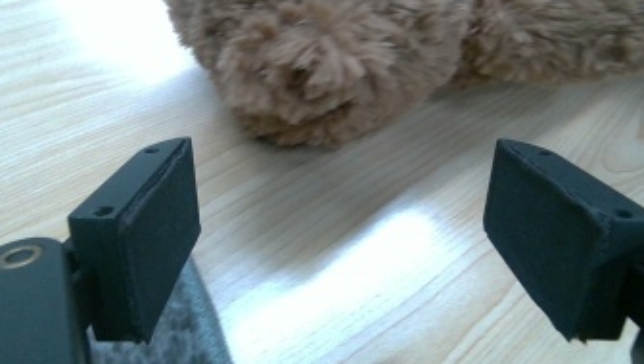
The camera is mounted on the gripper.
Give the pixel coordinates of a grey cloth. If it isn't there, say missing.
(167, 363)
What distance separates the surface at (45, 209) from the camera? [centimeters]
19.4 cm.
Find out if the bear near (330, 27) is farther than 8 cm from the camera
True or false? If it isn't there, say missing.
True.
